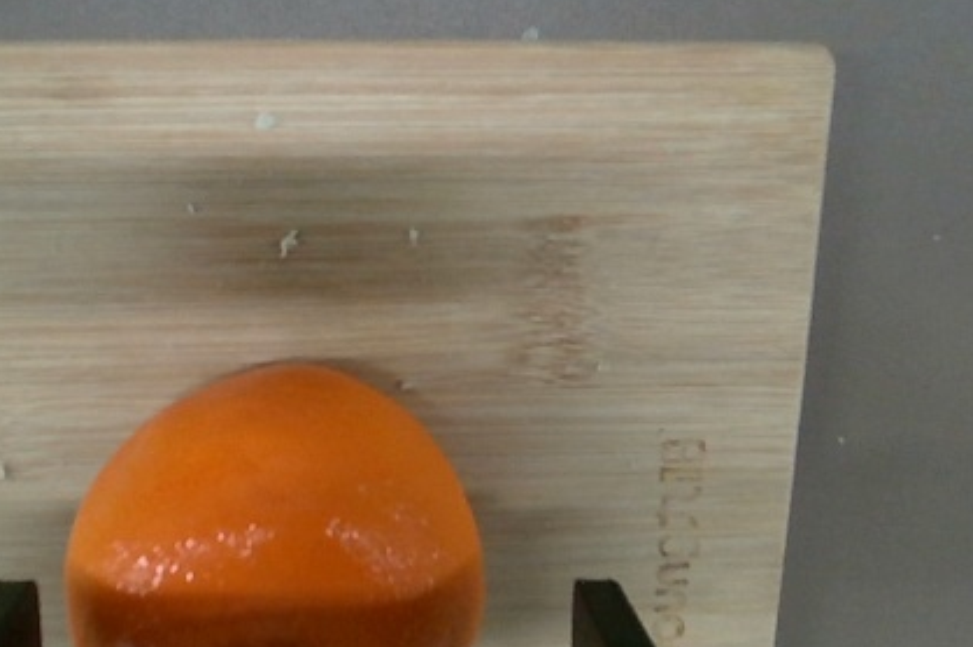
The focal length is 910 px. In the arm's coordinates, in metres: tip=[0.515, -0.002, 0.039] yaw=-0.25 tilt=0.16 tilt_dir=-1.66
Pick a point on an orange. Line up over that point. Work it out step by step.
Orange: at (273, 573)
Where the gripper would land: (309, 599)
Error right in the picture ≈ -0.004 m
Error up in the picture ≈ 0.021 m
Picture right, in the arm's axes = (cos(yaw), sin(yaw)) = (cos(-0.25), sin(-0.25)) = (0.969, -0.247)
Picture up, in the arm's axes = (-sin(yaw), cos(yaw)) = (0.247, 0.969)
Move = error right * picture right + error up * picture up = -0.004 * (0.969, -0.247) + 0.021 * (0.247, 0.969) = (0.001, 0.021) m
Target = tip + move = (0.515, -0.002) + (0.001, 0.021) = (0.516, 0.019) m
Distance to move = sqrt(0.001^2 + 0.021^2) = 0.021 m
Lined up before the move (within 0.02 m)? 0.021 >= 0.02, so no
